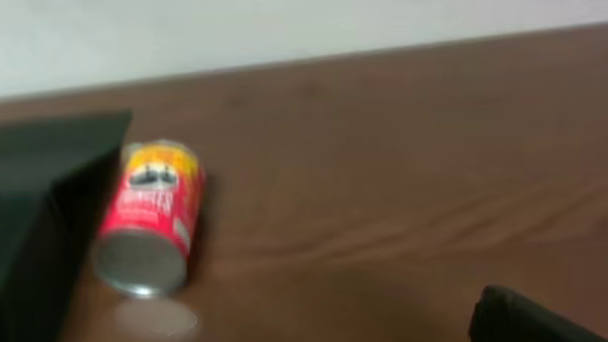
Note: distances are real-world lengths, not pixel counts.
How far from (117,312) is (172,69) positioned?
35.5cm

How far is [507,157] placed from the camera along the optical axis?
18.32 inches

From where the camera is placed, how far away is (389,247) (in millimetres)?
384

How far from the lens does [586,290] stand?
0.351 m

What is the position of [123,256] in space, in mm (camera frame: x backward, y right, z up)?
(-325, -125, -59)

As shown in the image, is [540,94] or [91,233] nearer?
[91,233]

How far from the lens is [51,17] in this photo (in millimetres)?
537

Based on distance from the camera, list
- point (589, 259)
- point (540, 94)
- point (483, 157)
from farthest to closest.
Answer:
point (540, 94)
point (483, 157)
point (589, 259)

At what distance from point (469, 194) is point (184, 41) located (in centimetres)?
37.1

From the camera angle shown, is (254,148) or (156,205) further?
(254,148)

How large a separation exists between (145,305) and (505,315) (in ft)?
0.996

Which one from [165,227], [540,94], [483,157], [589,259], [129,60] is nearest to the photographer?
[165,227]

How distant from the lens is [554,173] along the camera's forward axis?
1.458 ft

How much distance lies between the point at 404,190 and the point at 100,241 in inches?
9.98

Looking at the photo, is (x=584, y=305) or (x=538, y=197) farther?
(x=538, y=197)

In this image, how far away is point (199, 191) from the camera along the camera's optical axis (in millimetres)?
383

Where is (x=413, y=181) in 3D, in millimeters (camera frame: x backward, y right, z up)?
(-443, 93, -9)

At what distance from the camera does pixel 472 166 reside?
45.5cm

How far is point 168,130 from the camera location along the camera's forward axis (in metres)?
0.522

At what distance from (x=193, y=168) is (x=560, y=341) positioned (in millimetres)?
333

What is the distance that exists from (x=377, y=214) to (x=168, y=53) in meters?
0.343

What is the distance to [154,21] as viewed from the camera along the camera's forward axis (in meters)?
0.562

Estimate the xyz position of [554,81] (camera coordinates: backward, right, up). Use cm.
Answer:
(-56.7, 27.0, 9.9)
